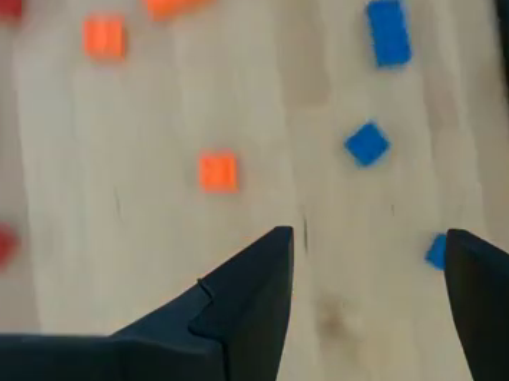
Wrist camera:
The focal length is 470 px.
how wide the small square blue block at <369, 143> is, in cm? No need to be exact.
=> I'd put it at 3 cm.
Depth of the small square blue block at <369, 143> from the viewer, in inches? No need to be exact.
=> The depth is 17 in.
